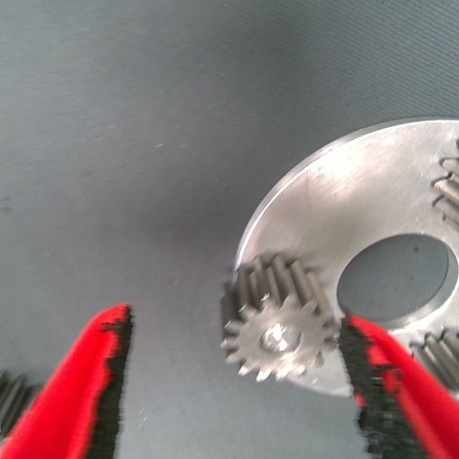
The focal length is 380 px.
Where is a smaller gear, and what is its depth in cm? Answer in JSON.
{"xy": [278, 322], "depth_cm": 13.6}
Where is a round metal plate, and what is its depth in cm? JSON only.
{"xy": [361, 191], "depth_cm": 14.0}
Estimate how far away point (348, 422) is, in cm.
21.8
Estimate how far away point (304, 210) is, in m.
0.14
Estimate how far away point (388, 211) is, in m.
0.14
